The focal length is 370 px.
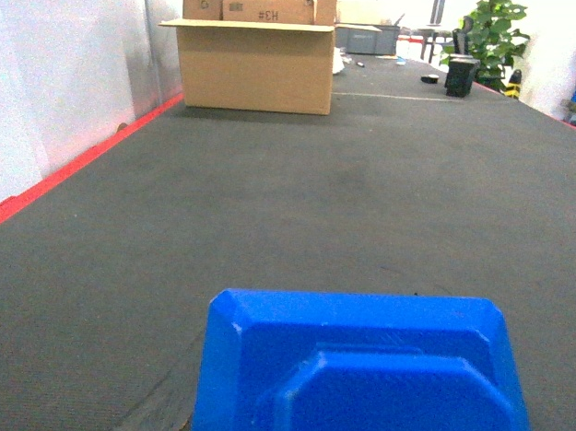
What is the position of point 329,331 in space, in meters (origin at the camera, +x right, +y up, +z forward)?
(0.008, -0.023, 0.072)

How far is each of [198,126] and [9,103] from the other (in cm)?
44.8

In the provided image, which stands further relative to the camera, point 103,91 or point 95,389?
point 103,91

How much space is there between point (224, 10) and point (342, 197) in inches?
29.85

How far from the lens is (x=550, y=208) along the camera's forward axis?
0.654 m

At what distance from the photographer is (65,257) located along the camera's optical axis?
49.2cm

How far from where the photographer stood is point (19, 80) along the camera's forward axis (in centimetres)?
65.7

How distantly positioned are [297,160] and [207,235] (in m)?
0.343

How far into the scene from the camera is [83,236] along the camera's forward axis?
0.537 meters

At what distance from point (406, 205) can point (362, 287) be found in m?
0.251

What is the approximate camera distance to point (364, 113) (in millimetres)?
1213

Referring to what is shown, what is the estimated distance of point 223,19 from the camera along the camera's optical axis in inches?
43.54

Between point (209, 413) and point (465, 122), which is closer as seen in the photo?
point (209, 413)

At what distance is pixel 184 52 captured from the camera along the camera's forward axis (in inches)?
43.98

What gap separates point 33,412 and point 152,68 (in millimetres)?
1113

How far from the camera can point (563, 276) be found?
47.6 centimetres

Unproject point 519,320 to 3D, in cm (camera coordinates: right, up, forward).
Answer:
(25.6, -11.7, 40.3)

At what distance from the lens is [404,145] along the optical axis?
94.0 centimetres

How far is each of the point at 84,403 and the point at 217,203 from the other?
37.0 cm

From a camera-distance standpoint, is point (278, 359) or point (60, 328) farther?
point (60, 328)

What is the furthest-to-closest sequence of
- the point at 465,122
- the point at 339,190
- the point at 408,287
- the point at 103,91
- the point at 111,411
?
the point at 465,122, the point at 103,91, the point at 339,190, the point at 408,287, the point at 111,411

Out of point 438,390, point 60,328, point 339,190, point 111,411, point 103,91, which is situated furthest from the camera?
point 103,91

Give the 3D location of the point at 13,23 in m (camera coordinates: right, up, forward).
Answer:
(-0.456, 0.320, 0.636)
